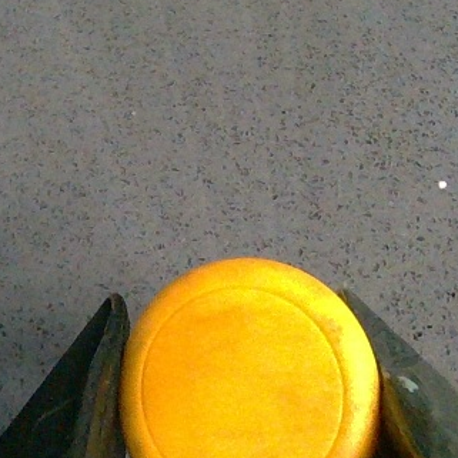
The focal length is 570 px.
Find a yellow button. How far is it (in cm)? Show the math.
Pixel: (251, 388)
Edge pixels: (121, 391), (378, 391)
Apparent size = 378 - 121 = 257 px
Real size: about 3.6 cm
Distance from the camera = focal length * real size / apparent size = 570 * 3.6 / 257 = 8.0 cm
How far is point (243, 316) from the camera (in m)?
0.082
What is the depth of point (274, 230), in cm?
24.9
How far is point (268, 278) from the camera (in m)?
0.084
